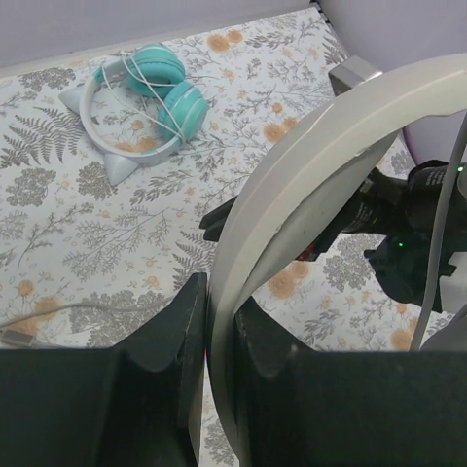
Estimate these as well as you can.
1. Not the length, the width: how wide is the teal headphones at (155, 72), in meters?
0.165 meters
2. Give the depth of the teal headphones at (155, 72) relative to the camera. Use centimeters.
56.3 centimeters
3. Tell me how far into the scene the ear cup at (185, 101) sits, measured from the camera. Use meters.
0.551 meters
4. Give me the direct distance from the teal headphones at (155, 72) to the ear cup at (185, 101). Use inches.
2.6 inches
